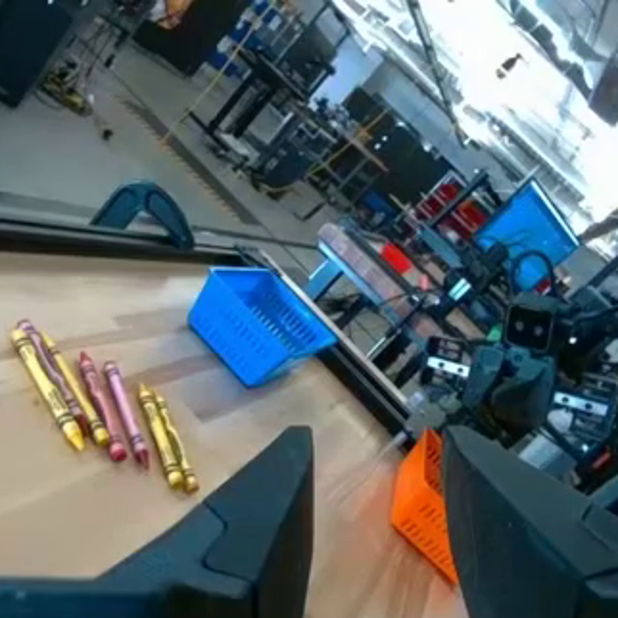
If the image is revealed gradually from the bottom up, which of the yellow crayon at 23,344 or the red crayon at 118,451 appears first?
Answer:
The red crayon
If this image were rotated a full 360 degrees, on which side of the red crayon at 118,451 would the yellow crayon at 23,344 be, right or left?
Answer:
Left
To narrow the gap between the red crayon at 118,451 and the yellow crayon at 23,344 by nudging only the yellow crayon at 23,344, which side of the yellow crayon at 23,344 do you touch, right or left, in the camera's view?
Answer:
Left
